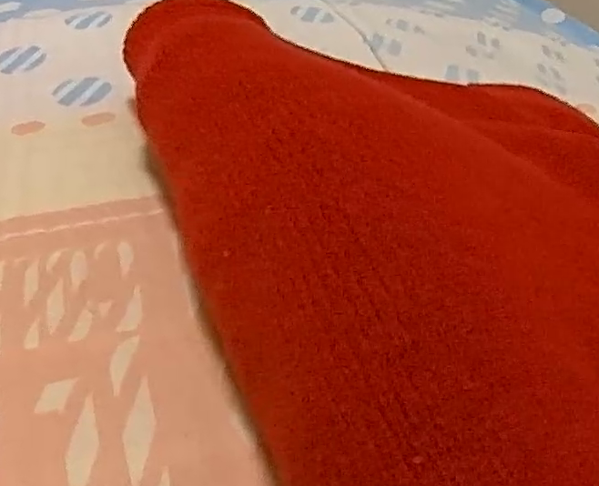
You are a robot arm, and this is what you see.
Check if the surface at (x=576, y=368) is closer to camera than the surface at (x=226, y=219).

yes

Tell me the distance between the camera and the surface at (x=520, y=412). Report lengths in cm. Digits only.

8.8

Which is farther out, the surface at (x=467, y=326) or the surface at (x=531, y=44)?

surface at (x=531, y=44)

More than 7 centimeters between the camera and the surface at (x=265, y=388)?

yes

